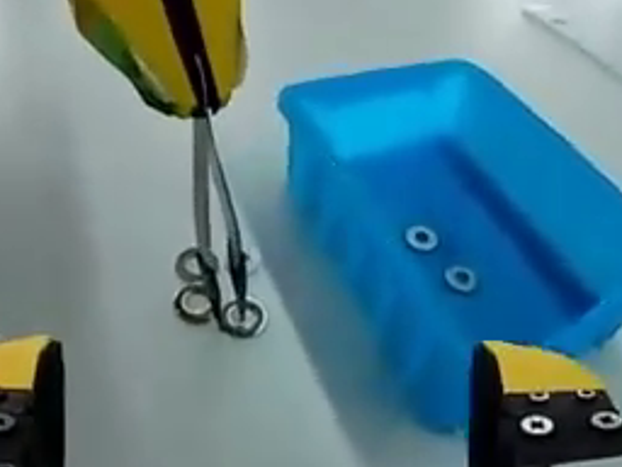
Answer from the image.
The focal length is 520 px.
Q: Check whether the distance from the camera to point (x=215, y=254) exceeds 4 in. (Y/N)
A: Y
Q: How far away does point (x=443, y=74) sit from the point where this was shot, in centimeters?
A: 27.0 cm
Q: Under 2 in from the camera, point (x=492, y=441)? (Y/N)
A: N
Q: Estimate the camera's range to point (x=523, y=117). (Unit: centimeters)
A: 24.6 cm
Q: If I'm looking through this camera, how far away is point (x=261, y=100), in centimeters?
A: 31.8 cm
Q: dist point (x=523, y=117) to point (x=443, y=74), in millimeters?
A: 53 mm
